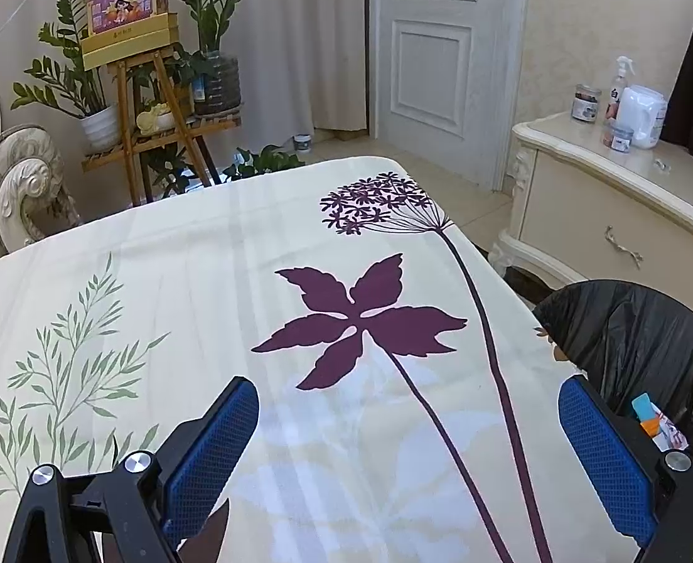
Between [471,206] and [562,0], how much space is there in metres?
0.944

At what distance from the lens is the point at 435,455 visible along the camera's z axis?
0.183 m

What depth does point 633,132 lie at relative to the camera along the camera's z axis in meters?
0.718

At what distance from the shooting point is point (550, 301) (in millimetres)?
357

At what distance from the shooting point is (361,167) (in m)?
0.441

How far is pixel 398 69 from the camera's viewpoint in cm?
177.7

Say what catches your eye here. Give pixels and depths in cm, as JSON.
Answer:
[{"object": "flowered tablecloth", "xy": [284, 258], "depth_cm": 31.8}]

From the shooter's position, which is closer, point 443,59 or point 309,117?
point 443,59

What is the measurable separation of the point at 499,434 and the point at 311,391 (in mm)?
109

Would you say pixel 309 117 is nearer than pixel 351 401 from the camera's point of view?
No

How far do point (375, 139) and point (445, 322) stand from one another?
2.080 m

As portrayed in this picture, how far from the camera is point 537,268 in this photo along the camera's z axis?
0.998 meters

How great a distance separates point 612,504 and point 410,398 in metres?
0.150

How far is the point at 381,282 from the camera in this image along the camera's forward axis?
28.5cm

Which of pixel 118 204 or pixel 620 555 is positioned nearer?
pixel 620 555

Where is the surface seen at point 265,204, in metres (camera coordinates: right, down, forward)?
(-0.085, -0.079, 0.391)

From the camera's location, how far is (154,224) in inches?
15.19

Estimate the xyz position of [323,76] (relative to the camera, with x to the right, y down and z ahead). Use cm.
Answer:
(-15.9, -109.8, 189.3)
